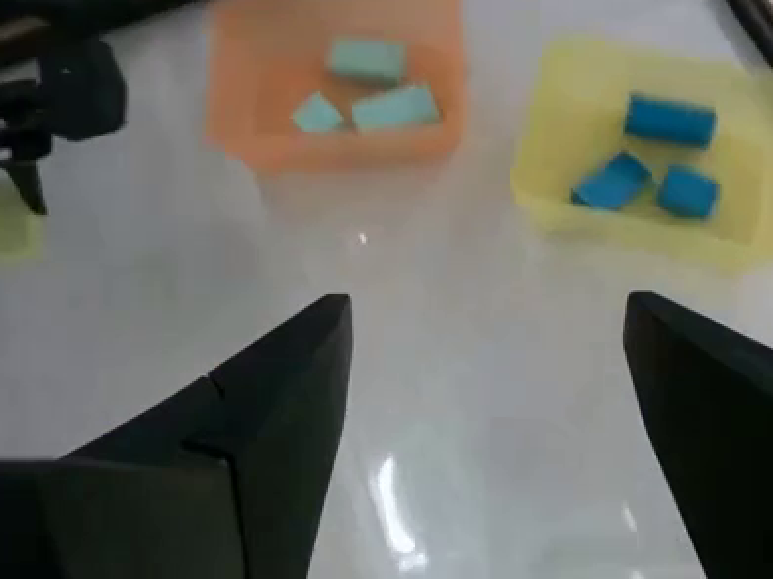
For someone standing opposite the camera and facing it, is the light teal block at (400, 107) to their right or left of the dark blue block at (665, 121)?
right

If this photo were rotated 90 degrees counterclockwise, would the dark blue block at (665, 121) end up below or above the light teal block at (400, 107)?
above

